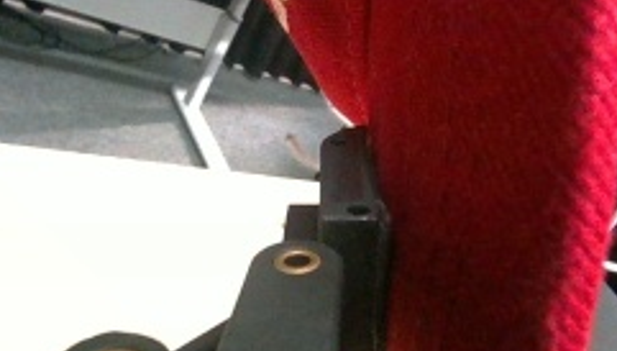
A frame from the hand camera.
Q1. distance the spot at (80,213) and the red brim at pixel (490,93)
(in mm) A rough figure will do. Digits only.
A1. 435

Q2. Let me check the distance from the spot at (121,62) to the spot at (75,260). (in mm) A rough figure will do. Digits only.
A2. 1655

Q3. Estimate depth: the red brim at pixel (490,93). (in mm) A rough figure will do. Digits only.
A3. 59

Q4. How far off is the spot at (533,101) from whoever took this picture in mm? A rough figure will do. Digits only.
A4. 55

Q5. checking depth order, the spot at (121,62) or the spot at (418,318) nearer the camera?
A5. spot at (418,318)

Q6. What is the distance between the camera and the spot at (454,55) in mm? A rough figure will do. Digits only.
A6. 63

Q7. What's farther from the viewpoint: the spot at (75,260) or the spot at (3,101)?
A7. spot at (3,101)

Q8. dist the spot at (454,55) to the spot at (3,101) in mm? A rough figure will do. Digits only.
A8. 1600

